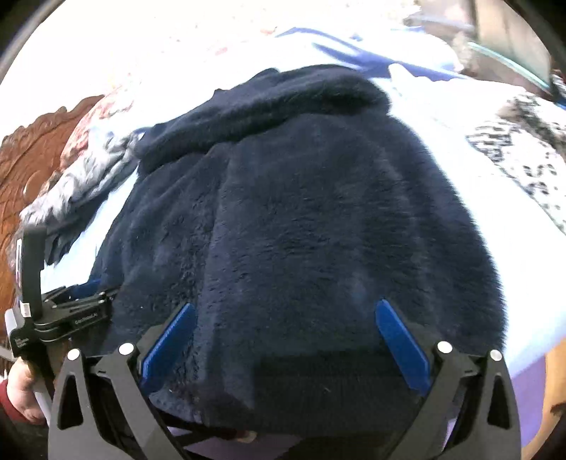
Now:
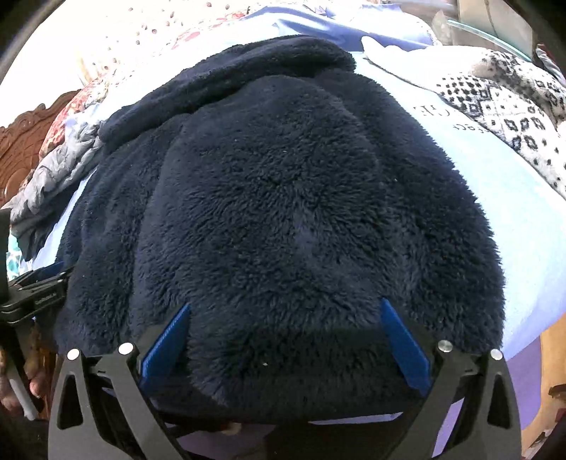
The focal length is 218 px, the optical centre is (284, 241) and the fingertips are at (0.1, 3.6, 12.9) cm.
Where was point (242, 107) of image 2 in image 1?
[287, 145]
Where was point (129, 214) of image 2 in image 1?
[187, 249]
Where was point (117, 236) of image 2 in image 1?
[177, 271]
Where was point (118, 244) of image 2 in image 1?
[180, 279]
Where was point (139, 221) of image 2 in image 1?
[198, 257]
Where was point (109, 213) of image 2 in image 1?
[159, 242]
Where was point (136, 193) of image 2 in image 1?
[192, 227]
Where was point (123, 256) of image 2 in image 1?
[187, 291]
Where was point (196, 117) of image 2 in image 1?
[243, 151]
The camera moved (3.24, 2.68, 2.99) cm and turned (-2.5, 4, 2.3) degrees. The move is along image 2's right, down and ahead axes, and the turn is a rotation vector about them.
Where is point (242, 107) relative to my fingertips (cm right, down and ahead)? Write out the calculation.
Match in image 1: (287, 145)
Lens distortion: too large to triangulate
Depth ≈ 18.1 cm
Right of the camera ≈ -4.1 cm
Down from the camera ≈ -13.1 cm
Offset = (right, down, depth) - fingertips = (-4.1, -13.1, 18.1) - (0.1, 3.6, 12.9) = (-4.2, -16.7, 5.2) cm
If I closed now, would that point be between the fingertips? no
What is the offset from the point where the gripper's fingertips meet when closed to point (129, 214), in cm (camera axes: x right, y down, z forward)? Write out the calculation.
Match in image 1: (187, 249)
Lens distortion: too large to triangulate
Depth ≈ 15.7 cm
Right of the camera ≈ -13.7 cm
Down from the camera ≈ -2.4 cm
Offset = (right, down, depth) - fingertips = (-13.7, -2.4, 15.7) - (0.1, 3.6, 12.9) = (-13.8, -6.0, 2.8) cm
If I closed now, would that point be between the fingertips? no
